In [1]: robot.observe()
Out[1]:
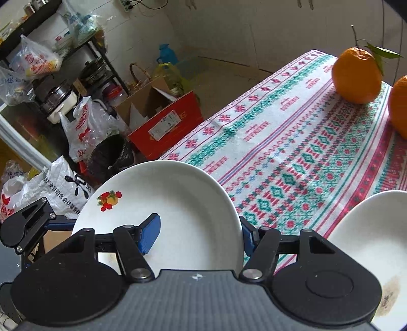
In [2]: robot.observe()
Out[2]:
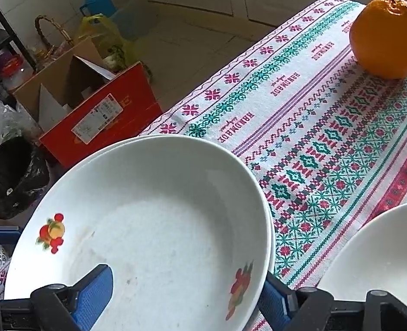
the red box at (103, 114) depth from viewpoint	746 mm
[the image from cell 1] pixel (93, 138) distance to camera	937 mm
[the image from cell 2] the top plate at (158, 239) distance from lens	186 mm
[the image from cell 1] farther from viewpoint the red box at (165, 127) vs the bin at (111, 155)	the bin
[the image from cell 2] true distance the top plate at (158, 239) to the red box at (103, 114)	623 mm
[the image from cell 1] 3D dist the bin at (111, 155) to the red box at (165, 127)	382 mm
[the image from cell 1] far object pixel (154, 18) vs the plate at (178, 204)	pixel (154, 18)
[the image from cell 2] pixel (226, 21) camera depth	1299 mm
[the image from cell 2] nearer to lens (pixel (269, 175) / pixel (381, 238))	pixel (381, 238)
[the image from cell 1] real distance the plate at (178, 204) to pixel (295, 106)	192 mm
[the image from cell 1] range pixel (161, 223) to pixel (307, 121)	199 mm
